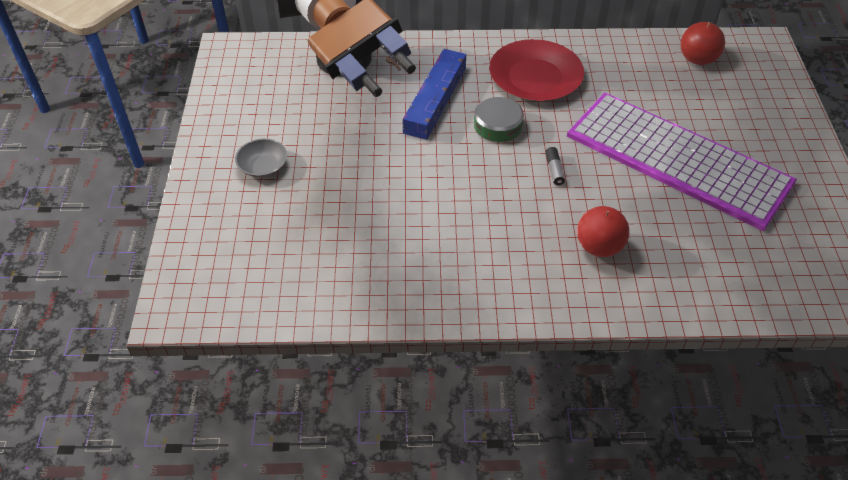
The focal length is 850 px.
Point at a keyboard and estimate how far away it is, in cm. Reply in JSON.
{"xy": [684, 160], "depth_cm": 141.2}
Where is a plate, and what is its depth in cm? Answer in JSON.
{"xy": [536, 69], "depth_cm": 158.1}
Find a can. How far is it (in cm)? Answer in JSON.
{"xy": [498, 119], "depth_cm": 144.9}
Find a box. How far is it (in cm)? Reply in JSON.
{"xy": [434, 94], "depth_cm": 149.0}
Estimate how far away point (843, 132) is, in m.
2.348
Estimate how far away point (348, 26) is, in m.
1.105
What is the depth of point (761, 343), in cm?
122.4
